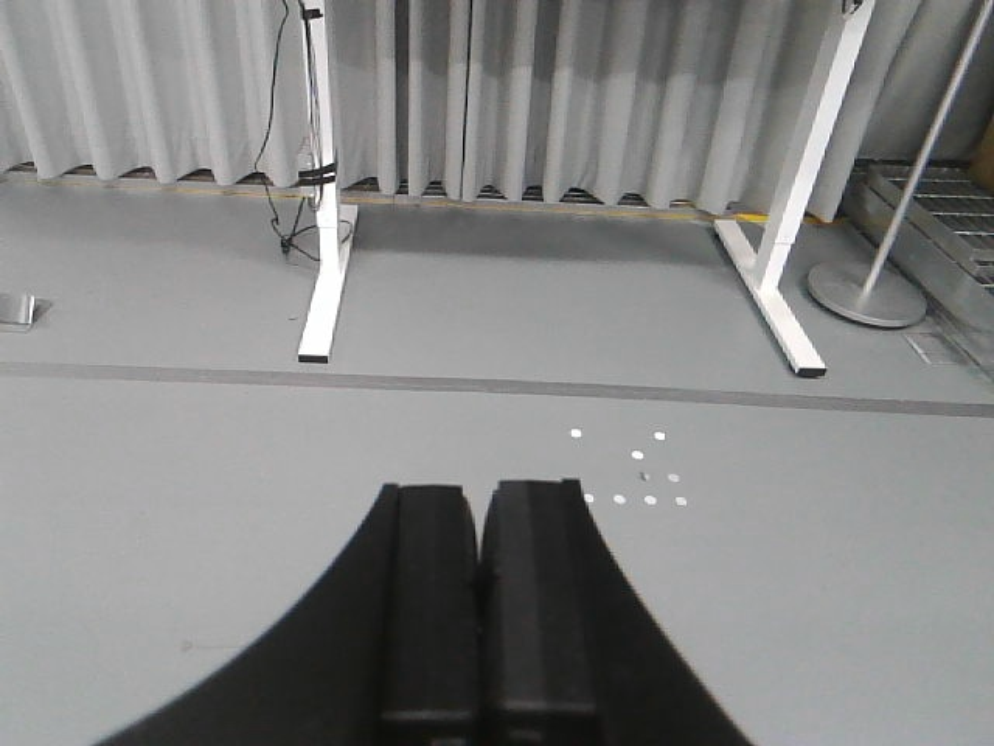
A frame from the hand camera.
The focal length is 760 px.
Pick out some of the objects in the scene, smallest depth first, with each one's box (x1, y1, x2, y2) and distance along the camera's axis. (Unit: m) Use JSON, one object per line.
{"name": "white metal frame", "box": [298, 0, 357, 364], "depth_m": 1.579}
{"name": "round metal stand base", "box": [808, 264, 927, 328], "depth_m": 1.855}
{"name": "white metal frame", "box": [714, 0, 876, 378], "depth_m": 1.857}
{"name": "white corrugated panel", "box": [0, 0, 994, 218], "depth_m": 2.038}

